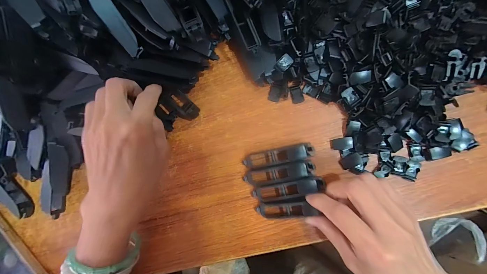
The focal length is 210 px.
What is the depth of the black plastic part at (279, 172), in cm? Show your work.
Opposite edges: (243, 180), (314, 167)
Physical size ~ 7.9 cm
Apparent size = sqrt((314 - 243)**2 + (180 - 167)**2) = 72 px
Distance = focal length * physical size / apparent size = 210 * 7.9 / 72 = 23.0 cm
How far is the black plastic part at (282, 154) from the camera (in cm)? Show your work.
Opposite edges: (242, 162), (313, 149)
Physical size ~ 8.0 cm
Apparent size = sqrt((313 - 242)**2 + (162 - 149)**2) = 72 px
Distance = focal length * physical size / apparent size = 210 * 8.0 / 72 = 23.3 cm
